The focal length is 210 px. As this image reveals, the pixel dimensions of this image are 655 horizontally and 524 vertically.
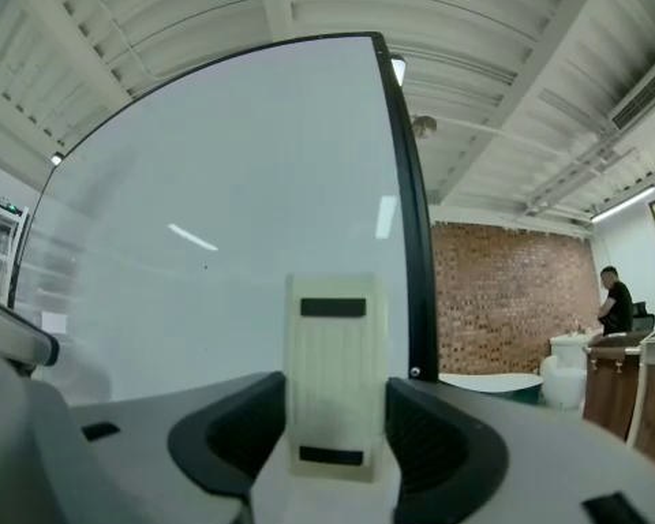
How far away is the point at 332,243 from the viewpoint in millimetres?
147

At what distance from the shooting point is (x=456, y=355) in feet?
6.592

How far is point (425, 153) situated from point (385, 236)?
2.432 m

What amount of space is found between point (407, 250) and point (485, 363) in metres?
2.859

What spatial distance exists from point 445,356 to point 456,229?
1.611 m

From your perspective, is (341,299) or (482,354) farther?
(482,354)

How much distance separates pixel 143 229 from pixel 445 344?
2.620m

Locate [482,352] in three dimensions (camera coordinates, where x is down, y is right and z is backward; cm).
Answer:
(108.8, 186.0, -198.8)

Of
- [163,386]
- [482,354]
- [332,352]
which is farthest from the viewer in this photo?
[482,354]

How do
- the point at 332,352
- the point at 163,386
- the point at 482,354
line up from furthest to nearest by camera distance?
1. the point at 482,354
2. the point at 163,386
3. the point at 332,352

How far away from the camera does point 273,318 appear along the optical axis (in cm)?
13.8

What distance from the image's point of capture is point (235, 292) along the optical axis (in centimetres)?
14.8

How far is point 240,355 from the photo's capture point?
0.135m

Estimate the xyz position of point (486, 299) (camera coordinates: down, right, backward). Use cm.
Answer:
(46.2, 198.6, -215.7)

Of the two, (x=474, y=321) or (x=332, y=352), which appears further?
(x=474, y=321)

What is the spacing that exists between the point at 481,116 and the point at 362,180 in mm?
2253

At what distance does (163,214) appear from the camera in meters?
0.183

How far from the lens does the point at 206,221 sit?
0.557 ft

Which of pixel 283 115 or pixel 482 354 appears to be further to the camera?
pixel 482 354

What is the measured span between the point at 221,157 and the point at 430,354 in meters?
0.256

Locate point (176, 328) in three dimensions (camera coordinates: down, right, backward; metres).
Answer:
(0.055, -0.127, -0.147)

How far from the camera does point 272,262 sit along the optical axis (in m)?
0.149

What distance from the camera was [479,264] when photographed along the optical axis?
2286 mm
